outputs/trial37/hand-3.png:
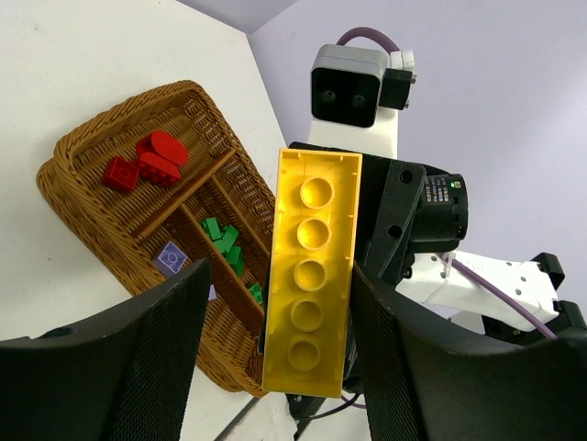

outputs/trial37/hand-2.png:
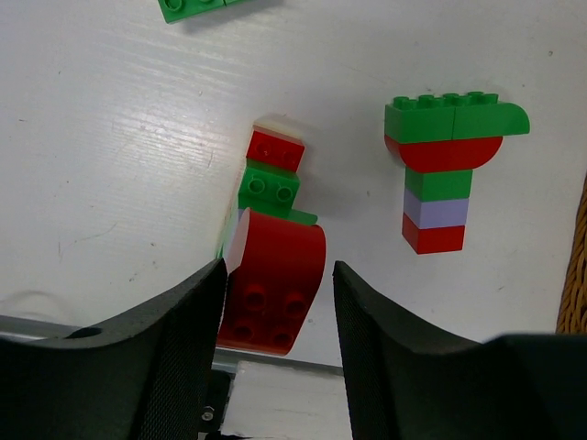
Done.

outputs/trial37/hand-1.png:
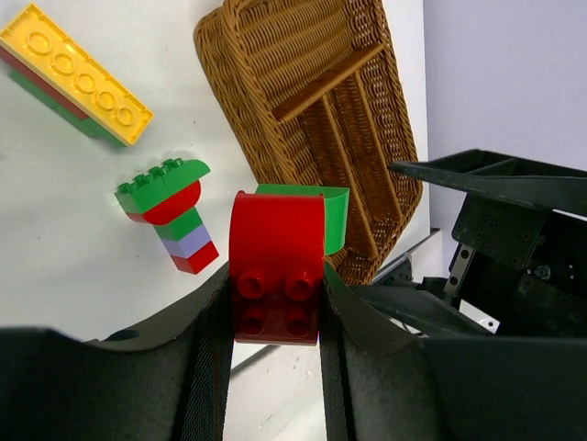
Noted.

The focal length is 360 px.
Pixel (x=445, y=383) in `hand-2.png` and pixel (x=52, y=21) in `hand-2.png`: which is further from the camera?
My answer is pixel (x=52, y=21) in `hand-2.png`.

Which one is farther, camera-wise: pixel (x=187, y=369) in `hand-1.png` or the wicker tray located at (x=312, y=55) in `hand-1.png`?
The wicker tray located at (x=312, y=55) in `hand-1.png` is further away.

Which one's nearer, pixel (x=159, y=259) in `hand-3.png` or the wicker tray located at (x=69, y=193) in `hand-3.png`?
That would be the wicker tray located at (x=69, y=193) in `hand-3.png`.

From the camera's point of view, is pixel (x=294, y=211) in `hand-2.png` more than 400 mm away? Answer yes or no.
No

